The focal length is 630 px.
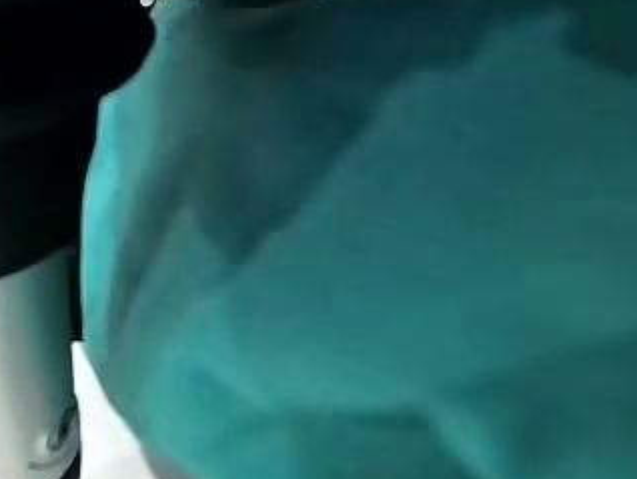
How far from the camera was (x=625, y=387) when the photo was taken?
65 millimetres

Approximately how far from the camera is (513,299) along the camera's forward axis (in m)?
0.070

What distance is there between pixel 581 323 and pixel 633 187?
0.015 m

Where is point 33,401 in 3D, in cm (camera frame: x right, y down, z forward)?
(-3.4, 1.9, 7.6)

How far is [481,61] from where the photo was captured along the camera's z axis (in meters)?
0.074

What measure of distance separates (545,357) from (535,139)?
2.4cm

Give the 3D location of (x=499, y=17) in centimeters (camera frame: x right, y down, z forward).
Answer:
(2.2, -2.7, 7.6)

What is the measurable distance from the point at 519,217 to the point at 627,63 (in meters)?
0.022

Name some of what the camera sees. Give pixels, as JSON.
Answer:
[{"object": "teal laundry", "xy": [593, 251]}]

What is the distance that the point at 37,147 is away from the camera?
0.188ft

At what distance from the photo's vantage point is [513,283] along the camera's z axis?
70mm

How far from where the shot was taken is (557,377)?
0.068 metres

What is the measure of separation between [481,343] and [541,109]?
0.027 meters

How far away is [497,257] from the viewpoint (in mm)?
71

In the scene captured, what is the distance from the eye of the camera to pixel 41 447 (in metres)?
0.081
